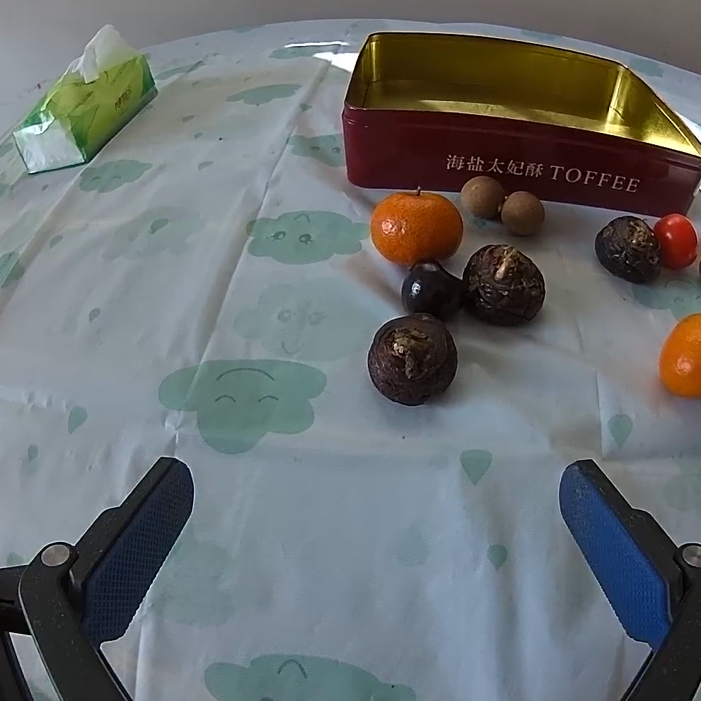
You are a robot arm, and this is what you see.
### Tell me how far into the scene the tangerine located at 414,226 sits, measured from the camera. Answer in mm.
Roughly 182 mm

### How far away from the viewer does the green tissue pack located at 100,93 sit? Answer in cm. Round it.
Roughly 29 cm

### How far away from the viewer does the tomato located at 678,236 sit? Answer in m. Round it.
Roughly 0.19 m

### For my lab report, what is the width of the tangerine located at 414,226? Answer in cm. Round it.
Roughly 4 cm

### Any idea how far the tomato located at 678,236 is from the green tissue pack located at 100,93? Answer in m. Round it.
Roughly 0.46 m

